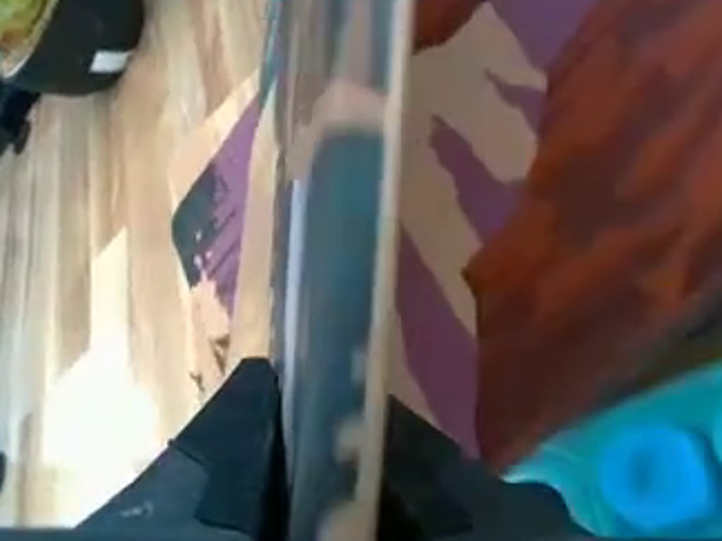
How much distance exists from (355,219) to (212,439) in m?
0.03

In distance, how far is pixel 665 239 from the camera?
0.18 meters

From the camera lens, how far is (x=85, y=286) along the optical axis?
378 mm

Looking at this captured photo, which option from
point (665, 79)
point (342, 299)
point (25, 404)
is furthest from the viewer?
point (25, 404)

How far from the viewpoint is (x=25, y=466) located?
0.36 meters

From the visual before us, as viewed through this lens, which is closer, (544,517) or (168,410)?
(544,517)

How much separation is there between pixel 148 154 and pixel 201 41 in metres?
0.07

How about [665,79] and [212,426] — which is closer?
[212,426]

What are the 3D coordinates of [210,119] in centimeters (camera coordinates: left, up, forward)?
(7.2, 7.2, 33.4)

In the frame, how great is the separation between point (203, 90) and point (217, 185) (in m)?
0.07

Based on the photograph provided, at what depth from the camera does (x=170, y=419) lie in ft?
0.93

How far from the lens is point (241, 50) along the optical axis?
0.34m

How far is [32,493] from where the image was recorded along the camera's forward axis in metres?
0.35

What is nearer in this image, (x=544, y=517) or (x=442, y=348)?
(x=544, y=517)

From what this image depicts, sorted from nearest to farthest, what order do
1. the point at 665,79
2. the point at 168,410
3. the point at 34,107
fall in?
the point at 665,79, the point at 168,410, the point at 34,107

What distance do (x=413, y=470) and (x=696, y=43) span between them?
0.16 m

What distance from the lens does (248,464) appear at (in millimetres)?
70

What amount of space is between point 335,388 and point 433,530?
14mm

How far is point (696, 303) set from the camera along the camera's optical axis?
170 millimetres

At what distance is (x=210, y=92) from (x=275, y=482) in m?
0.30

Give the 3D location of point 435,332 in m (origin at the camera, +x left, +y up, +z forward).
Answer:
(-0.018, -0.016, 0.193)

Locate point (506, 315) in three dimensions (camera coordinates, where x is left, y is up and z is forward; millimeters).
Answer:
(-36, -11, 193)

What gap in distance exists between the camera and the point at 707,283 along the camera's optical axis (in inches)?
6.69
